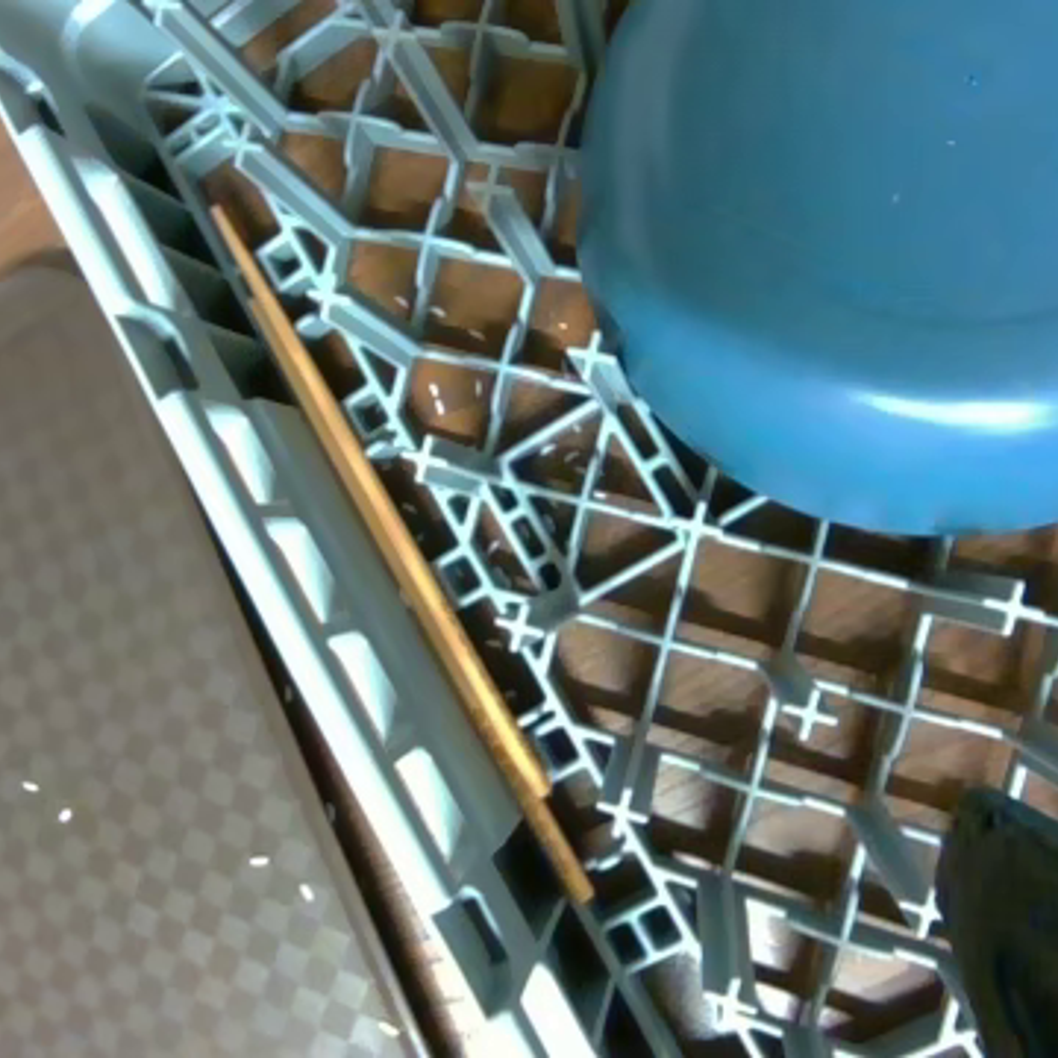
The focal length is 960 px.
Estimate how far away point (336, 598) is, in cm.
28.6
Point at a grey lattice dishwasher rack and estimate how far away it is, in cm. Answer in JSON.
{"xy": [142, 107], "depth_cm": 35.9}
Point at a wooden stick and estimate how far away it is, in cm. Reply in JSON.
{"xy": [495, 721], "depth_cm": 31.3}
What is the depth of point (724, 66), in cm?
23.7
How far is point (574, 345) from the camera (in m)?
0.338
